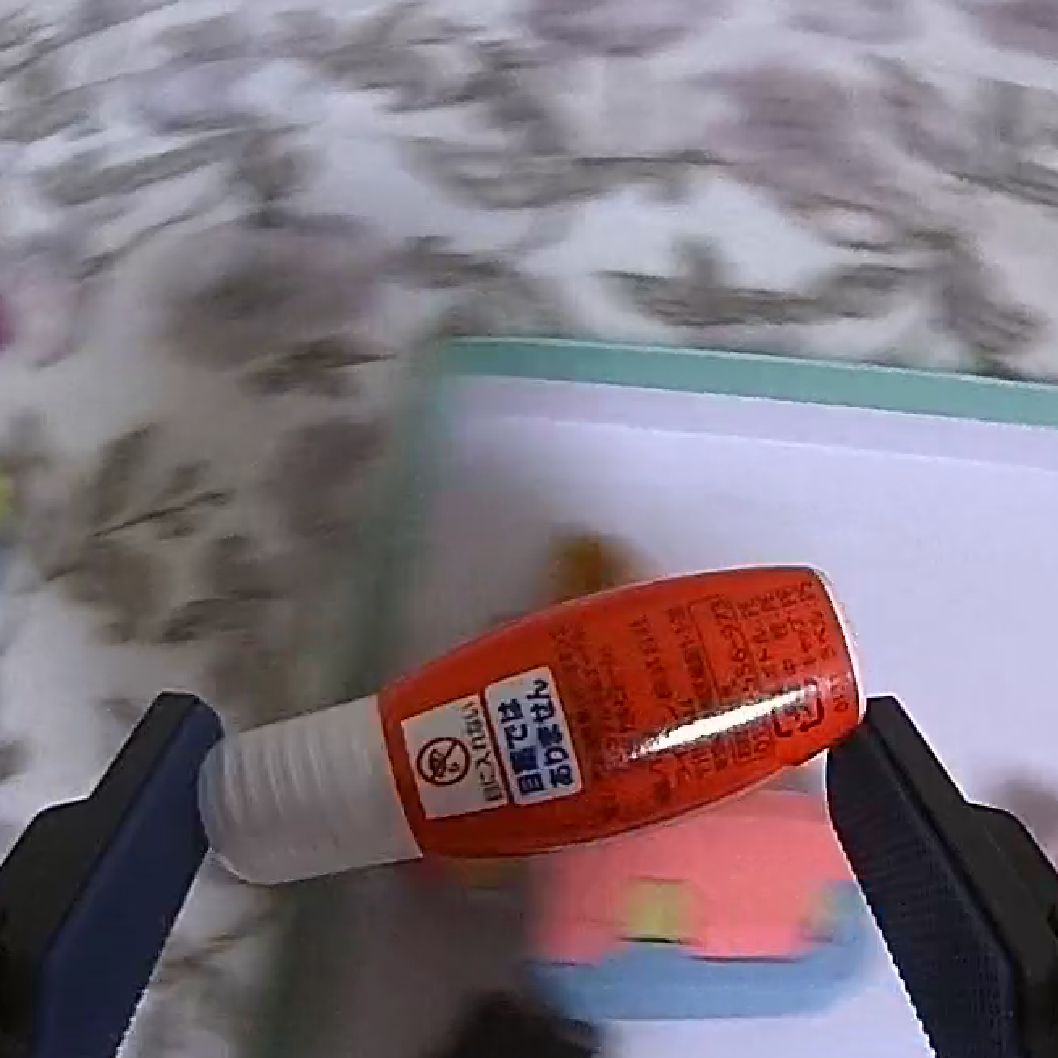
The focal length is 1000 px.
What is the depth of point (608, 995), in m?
0.143
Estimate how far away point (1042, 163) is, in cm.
26.9
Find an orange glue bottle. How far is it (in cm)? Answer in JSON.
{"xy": [627, 705], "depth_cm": 10.0}
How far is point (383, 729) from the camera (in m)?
0.103
